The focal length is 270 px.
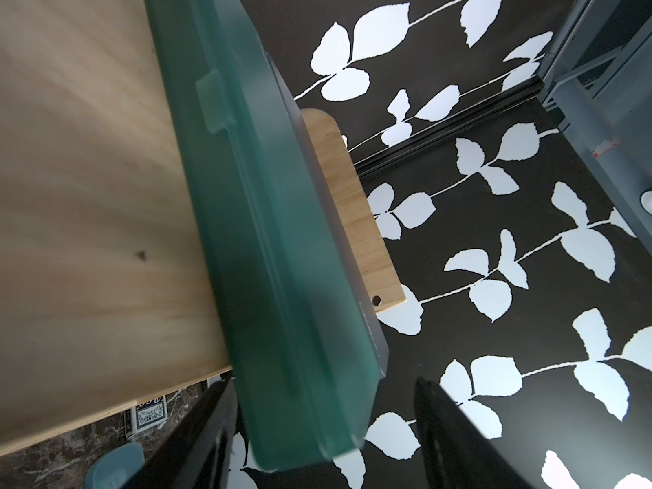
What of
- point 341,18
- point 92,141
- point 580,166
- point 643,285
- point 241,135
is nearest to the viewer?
point 92,141

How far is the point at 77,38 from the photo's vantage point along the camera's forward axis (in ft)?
0.234

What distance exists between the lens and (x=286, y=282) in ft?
0.261

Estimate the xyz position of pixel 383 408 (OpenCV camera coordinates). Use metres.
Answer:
(0.122, 0.324, 0.587)

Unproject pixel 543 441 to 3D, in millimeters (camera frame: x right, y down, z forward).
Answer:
(397, 335, 502)

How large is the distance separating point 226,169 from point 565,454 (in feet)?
2.343

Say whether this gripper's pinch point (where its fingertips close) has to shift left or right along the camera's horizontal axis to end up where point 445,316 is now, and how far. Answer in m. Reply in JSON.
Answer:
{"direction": "right", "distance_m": 0.254}

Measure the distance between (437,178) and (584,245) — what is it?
31.2 cm

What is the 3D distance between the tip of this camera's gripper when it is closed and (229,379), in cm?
3.4

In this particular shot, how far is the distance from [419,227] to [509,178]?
0.725 feet

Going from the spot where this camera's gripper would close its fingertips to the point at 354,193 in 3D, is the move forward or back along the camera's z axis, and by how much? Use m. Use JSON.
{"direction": "forward", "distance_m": 0.150}

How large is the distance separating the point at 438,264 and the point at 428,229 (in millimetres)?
79

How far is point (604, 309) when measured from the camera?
20.17 inches

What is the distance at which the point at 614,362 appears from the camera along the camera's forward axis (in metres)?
0.494

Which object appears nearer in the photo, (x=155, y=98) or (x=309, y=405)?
(x=309, y=405)

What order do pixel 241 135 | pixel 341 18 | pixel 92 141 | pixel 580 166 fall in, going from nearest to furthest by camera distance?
pixel 92 141 → pixel 241 135 → pixel 341 18 → pixel 580 166

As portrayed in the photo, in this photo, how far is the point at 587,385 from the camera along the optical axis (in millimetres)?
499

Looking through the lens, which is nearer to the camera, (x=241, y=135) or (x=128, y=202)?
(x=128, y=202)

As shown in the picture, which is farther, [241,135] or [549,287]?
[549,287]

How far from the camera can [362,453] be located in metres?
0.582

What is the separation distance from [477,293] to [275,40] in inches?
22.25

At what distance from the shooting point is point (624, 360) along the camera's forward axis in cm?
49.1

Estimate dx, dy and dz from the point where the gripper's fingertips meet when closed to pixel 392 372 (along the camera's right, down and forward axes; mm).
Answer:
(141, 209, 498)

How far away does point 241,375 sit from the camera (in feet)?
0.254

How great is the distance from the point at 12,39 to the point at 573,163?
0.798m

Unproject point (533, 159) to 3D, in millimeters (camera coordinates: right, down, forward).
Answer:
(462, -177, 598)

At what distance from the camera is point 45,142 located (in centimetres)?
5.5
